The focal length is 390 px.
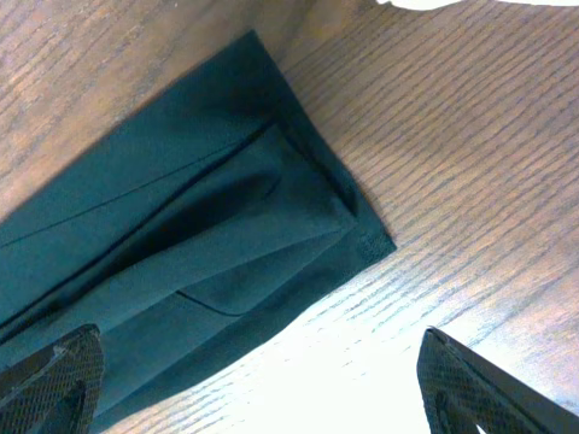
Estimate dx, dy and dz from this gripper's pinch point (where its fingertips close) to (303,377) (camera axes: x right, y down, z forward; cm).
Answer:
(1.4, 5.0, 11.2)

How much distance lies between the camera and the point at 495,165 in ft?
0.608

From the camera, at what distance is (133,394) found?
21.8cm

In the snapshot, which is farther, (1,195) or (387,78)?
(1,195)

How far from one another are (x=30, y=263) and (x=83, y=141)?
79 mm

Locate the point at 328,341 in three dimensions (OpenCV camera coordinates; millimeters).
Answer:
(20, 64, 203)

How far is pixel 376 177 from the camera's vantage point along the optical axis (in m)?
0.192

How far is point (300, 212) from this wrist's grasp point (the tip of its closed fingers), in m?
0.109

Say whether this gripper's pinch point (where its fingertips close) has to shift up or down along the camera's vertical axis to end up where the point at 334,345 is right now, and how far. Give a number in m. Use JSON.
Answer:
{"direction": "down", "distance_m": 0.031}

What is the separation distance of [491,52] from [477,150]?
43 mm

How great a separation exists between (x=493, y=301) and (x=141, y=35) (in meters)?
0.219

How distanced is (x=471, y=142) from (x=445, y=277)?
2.53 inches

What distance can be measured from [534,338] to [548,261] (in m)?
0.037

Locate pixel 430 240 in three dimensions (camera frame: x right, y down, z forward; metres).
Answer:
(0.067, 0.011, 0.192)

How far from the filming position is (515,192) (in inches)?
7.31

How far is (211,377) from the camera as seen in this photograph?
0.212m

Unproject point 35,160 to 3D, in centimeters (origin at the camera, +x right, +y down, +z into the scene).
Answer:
(-14.3, -3.2, 21.0)

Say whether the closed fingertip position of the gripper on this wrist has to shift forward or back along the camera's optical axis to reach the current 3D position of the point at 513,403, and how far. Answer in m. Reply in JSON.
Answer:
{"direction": "back", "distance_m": 0.032}

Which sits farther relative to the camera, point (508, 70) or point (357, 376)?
point (357, 376)

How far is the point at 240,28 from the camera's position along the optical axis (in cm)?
19.1

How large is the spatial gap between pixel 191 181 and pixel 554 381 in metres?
0.201

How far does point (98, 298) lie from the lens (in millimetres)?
214

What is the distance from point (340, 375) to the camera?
204 millimetres

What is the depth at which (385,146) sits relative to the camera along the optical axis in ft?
0.622

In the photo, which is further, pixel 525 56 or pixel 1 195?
pixel 1 195
